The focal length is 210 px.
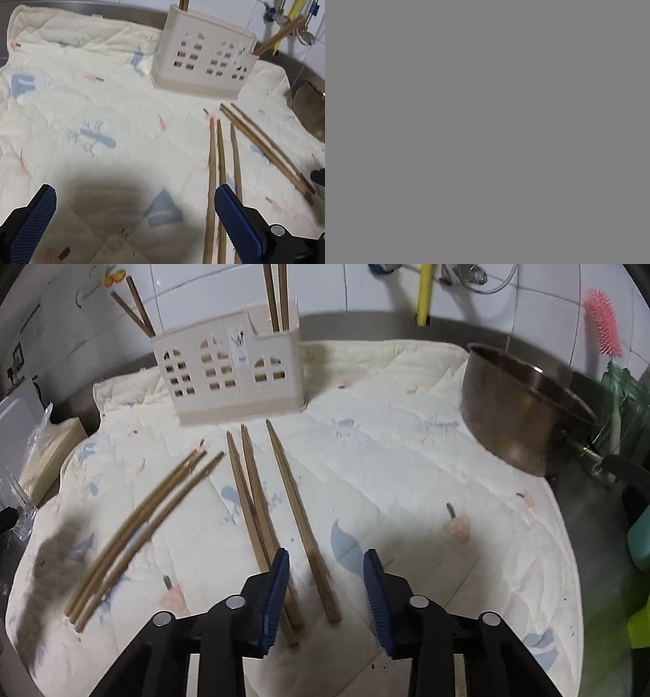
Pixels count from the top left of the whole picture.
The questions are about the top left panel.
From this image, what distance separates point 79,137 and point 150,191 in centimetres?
10.3

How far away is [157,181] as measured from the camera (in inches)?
8.83

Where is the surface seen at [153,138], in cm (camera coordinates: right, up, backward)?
(-1.1, -0.8, -27.0)

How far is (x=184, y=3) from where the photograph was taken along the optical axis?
0.859 ft

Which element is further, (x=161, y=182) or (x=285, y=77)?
(x=285, y=77)

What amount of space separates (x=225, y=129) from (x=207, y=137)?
46mm

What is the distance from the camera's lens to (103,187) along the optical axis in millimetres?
196

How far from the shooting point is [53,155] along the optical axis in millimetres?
202

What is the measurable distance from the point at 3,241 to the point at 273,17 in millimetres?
625

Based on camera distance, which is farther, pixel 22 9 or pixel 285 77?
pixel 285 77

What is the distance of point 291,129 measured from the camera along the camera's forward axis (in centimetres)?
42.0

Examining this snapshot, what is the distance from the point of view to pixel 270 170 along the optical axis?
11.57 inches

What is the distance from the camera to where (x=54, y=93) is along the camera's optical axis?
26.9cm

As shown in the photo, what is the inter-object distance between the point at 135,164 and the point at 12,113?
6.71 inches

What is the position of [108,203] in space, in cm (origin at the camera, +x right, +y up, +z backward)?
(-5.0, -6.8, -18.6)

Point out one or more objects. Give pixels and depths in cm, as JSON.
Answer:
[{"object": "quilted cloth", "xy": [99, 99], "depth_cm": 29.2}, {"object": "caddy", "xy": [201, 58], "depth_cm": 33.4}]

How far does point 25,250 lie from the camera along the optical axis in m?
0.06

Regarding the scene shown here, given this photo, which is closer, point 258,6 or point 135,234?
point 135,234
